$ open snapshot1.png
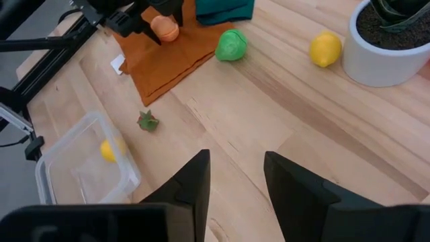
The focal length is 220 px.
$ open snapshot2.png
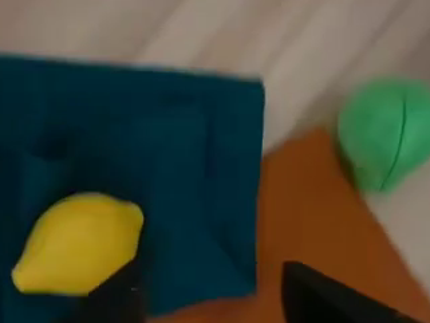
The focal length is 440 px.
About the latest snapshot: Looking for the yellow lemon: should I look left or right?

left

